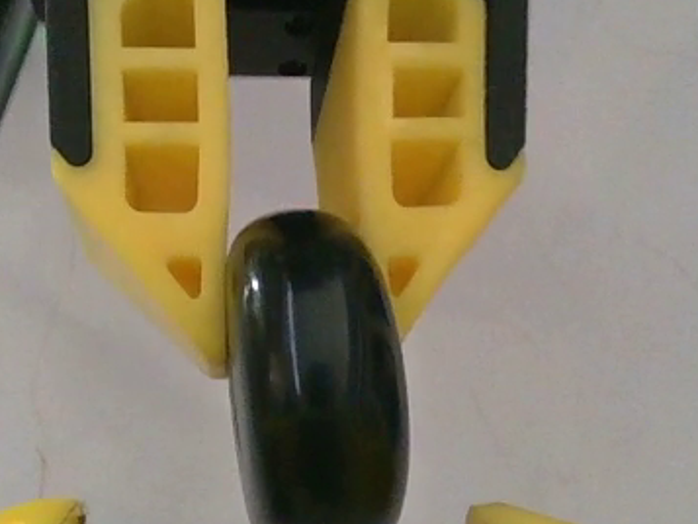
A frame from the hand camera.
Prompt: Is pixel (x=161, y=366) in excess of 10 cm from the lens?
Response: yes

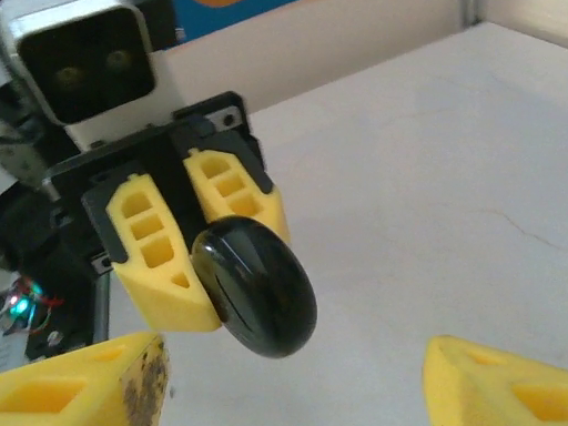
Prompt: Is pixel (x=439, y=168) in excess of 80 cm from the lens?
Response: no

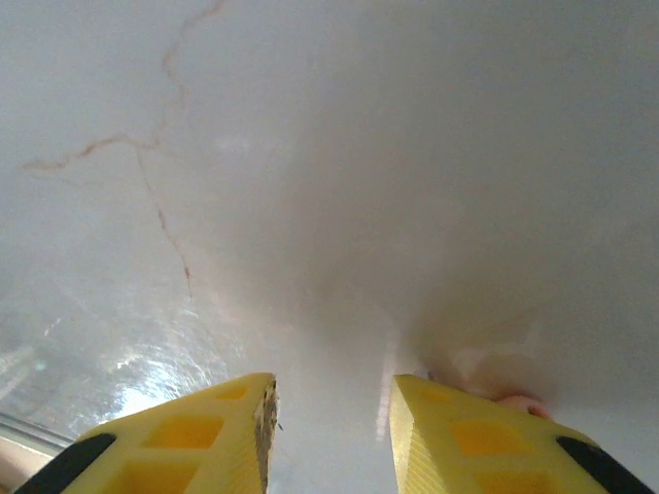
Prompt: Is pixel (x=599, y=400) in excess of 6 cm from the lens?
Response: yes

